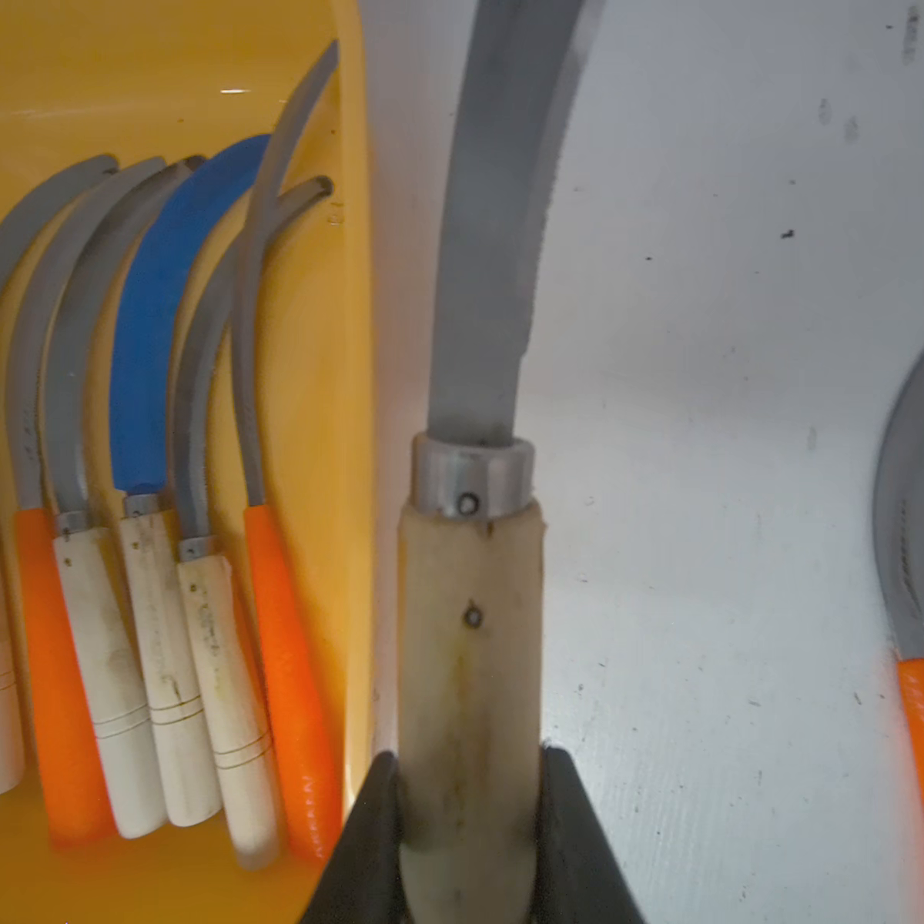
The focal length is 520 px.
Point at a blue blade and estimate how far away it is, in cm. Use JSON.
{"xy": [202, 200], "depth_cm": 21.7}
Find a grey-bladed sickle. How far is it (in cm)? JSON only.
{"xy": [42, 203], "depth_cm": 22.2}
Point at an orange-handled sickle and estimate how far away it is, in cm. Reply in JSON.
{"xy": [299, 726], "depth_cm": 20.7}
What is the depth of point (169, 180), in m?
0.22
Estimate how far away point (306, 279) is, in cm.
21.9
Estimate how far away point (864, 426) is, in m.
0.20
